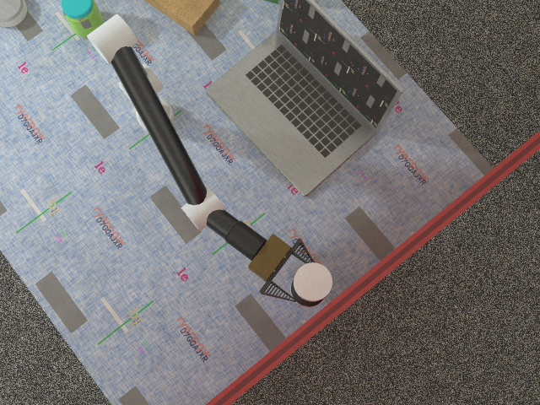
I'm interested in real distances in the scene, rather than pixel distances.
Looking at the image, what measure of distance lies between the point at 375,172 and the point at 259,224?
28.1 cm

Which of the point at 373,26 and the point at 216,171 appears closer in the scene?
the point at 216,171

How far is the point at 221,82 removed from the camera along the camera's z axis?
1512 mm

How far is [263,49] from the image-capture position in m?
1.530

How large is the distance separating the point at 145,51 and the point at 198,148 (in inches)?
10.38

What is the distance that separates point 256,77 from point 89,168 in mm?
424

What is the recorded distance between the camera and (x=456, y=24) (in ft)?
8.028

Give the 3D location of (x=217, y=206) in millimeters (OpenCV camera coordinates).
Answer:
(-101, 7, 1283)

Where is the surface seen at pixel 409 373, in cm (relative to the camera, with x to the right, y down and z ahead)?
(45.4, 55.6, 218.0)

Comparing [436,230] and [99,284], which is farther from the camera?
[99,284]

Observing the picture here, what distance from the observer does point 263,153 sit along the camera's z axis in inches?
58.24

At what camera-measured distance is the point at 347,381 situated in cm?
217.4

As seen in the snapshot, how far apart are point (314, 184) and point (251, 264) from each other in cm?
28.4

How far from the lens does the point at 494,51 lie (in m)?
2.424

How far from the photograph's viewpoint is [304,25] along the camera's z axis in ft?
4.660

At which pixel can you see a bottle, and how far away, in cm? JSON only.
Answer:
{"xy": [311, 284], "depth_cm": 119.0}

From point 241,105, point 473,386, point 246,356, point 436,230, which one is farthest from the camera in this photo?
point 473,386

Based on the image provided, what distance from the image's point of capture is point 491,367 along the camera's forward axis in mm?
2184
